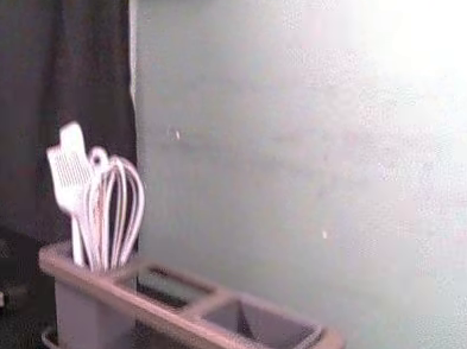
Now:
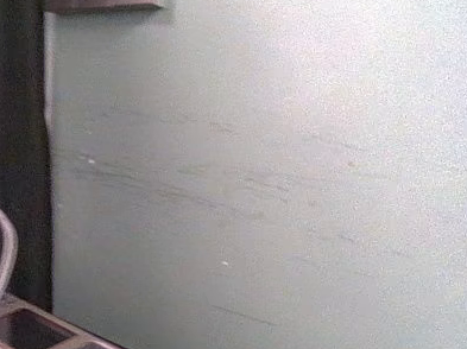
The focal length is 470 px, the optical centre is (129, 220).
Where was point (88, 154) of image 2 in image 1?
[174, 127]
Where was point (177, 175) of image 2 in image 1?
[271, 143]
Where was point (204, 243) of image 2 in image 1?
[302, 214]
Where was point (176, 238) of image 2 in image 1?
[270, 209]
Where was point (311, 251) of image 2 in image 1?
[426, 217]
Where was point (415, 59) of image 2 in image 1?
out of view
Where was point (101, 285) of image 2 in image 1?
[189, 260]
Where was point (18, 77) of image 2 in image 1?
[103, 52]
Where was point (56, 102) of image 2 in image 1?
[140, 76]
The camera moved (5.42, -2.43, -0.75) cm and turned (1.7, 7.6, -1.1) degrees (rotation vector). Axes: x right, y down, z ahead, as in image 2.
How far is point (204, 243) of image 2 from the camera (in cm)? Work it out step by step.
Match in image 1: (302, 214)
Lens distortion: small
With the camera's turn undone = (302, 214) rotated by (-1.7, -7.6, 1.1) degrees = (234, 231)
Shift in x = 234 - 204 = 30 px
Pixels from centre = 234 - 129 = 105 px
Depth = (focal length * move right - pixels from centre * move ahead) / shift = (470 * 5.42 - 105 * (-0.75)) / 30 = (2547.4 - (-78.75)) / 30 = 2626.15 / 30 = 87.5 cm
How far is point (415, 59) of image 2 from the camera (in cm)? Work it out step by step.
Match in image 1: out of view, so can't triangulate
Estimated depth: about 62.4 cm
